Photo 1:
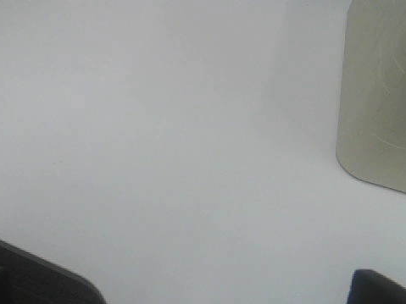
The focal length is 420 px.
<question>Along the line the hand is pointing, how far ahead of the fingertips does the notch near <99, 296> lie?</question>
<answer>Ignoring sideways offset, the notch near <99, 296> is ahead of the fingertips along the approach axis by 0.186 m.</answer>
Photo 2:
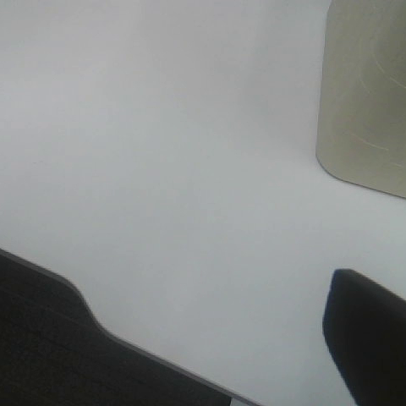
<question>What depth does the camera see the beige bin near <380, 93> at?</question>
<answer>The range from the camera to the beige bin near <380, 93> is 0.321 m.</answer>
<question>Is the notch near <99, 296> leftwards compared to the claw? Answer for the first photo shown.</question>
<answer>yes</answer>
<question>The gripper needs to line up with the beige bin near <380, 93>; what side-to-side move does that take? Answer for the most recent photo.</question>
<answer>The lateral offset of the beige bin near <380, 93> from the gripper fingertips is 0.170 m right.</answer>
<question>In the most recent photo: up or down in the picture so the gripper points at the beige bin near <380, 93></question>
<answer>As shown by the wrist cam, the gripper reaches the beige bin near <380, 93> in aim by moving up.</answer>
